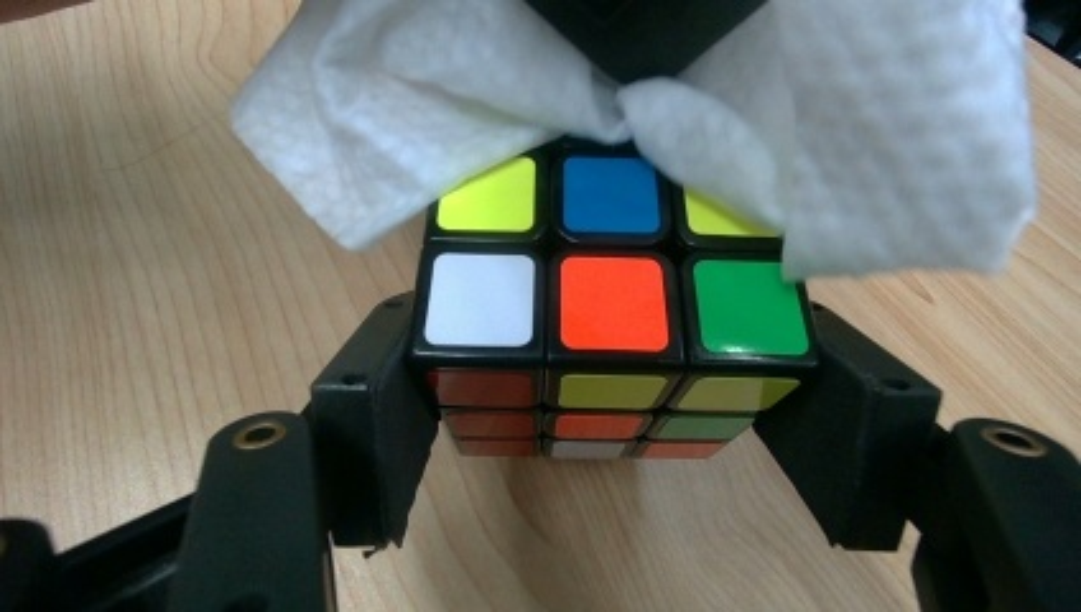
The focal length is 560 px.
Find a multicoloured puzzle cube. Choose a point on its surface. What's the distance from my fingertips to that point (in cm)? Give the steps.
Where the fingertips would meet: pixel (583, 337), depth ~ 11.2 cm
Multicoloured puzzle cube: pixel (613, 320), depth ~ 7.4 cm
Forward = object depth - fingertip depth = 7.4 - 11.2 = -3.8 cm
Right of the fingertips ~ 0.1 cm
Down from the fingertips ~ -0.5 cm
Total distance = sqrt(forward**2 + right**2 + down**2) = sqrt((-3.8)**2 + 0.1**2 + (-0.5)**2) = 3.8 cm
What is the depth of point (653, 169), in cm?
8.5
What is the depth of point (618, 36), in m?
0.088
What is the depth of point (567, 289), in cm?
7.6
